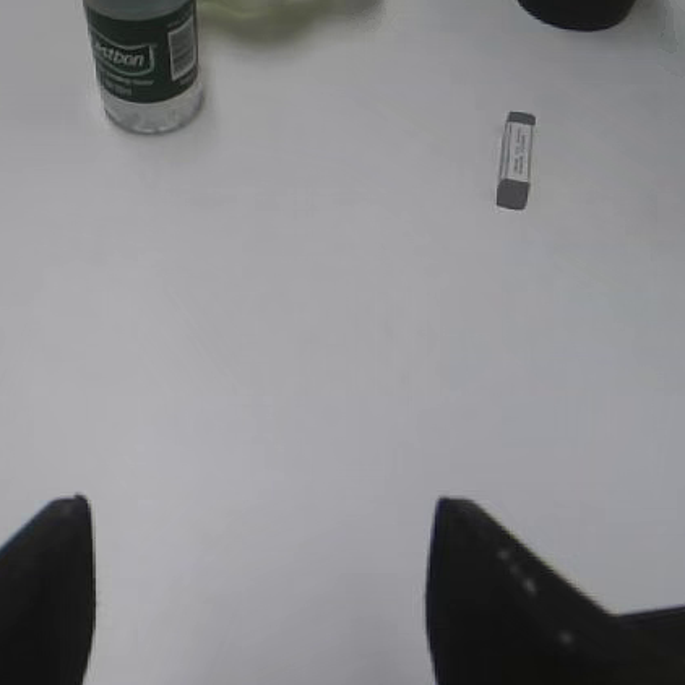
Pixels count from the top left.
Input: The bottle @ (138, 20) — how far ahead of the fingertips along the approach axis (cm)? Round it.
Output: About 33 cm along the axis.
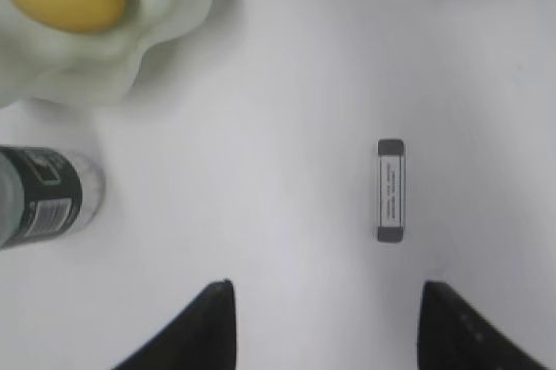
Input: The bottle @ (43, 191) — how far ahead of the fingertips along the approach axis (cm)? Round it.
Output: About 15 cm along the axis.
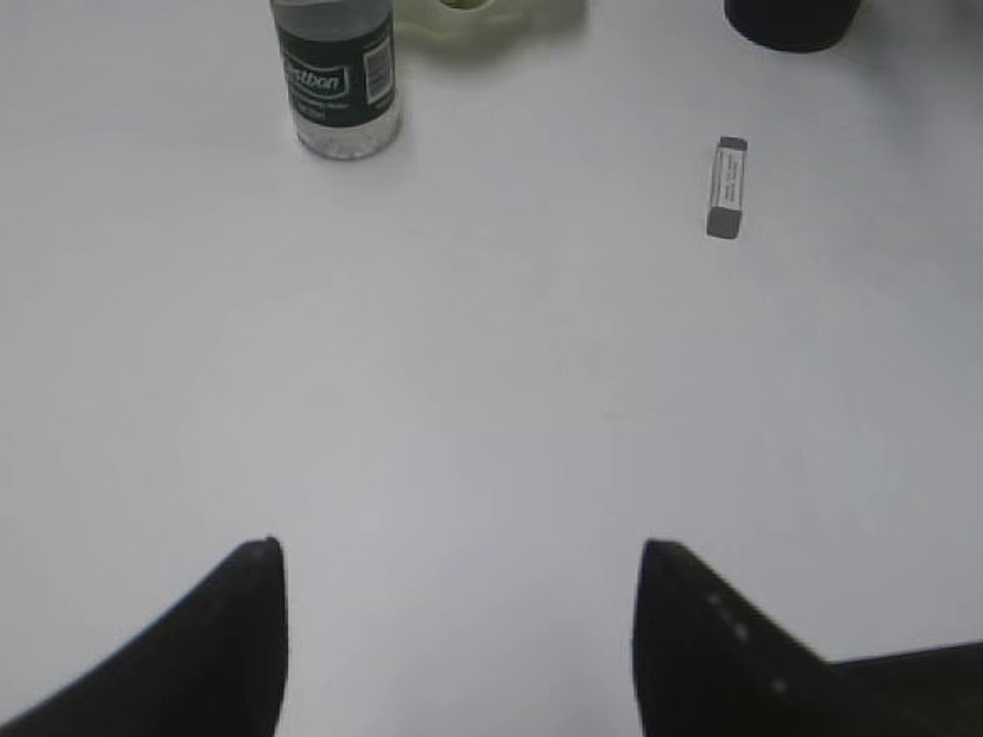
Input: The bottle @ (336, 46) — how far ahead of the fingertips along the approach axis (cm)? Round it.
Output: About 33 cm along the axis.
